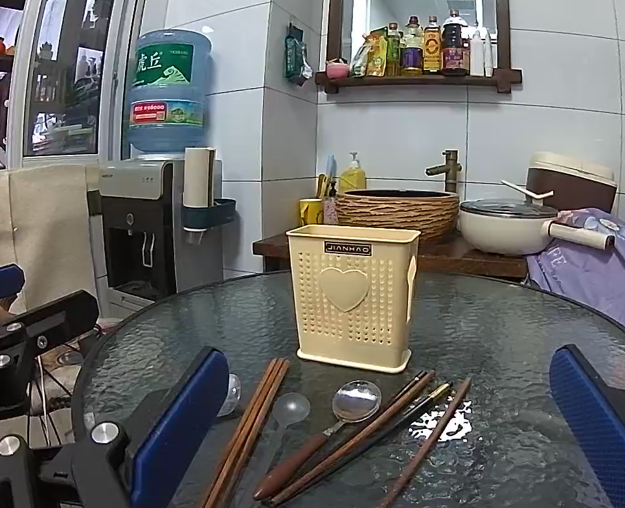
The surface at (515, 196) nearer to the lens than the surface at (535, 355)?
No

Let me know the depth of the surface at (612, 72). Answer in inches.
41

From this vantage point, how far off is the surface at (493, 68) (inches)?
47

